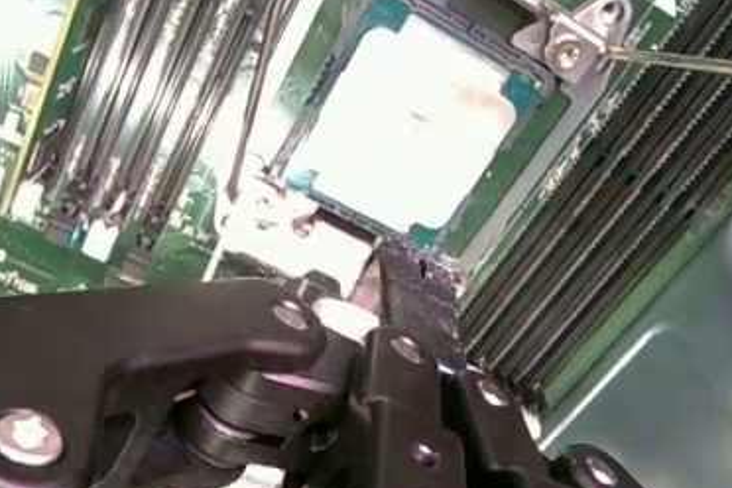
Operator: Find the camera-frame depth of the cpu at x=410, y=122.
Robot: 19.1 centimeters, roughly.
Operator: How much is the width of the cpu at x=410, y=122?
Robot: My estimate is 4.2 centimeters.
